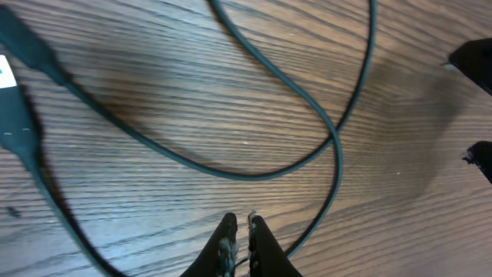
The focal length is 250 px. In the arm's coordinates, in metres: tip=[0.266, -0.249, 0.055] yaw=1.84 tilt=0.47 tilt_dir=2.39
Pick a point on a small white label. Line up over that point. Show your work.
Small white label: at (11, 81)
Spot straight below the gripper: (203, 174)
Offset right in the image: about -0.083 m
Offset up in the image: about 0.054 m
Image right, in the arm's axes = (cos(yaw), sin(yaw)) = (cos(1.84), sin(1.84)) = (-0.266, 0.964)
Image up, in the arm's axes = (-sin(yaw), cos(yaw)) = (-0.964, -0.266)
Move = offset right * image right + offset up * image up = -0.083 * (-0.266, 0.964) + 0.054 * (-0.964, -0.266) = (-0.030, -0.094) m
Target = tip + move = (0.266, -0.249) + (-0.030, -0.094) = (0.236, -0.343) m
Distance to move = sqrt((-0.030)^2 + (-0.094)^2) = 0.099 m
Already lined up (within 0.02 m)? 0.099 >= 0.02, so no
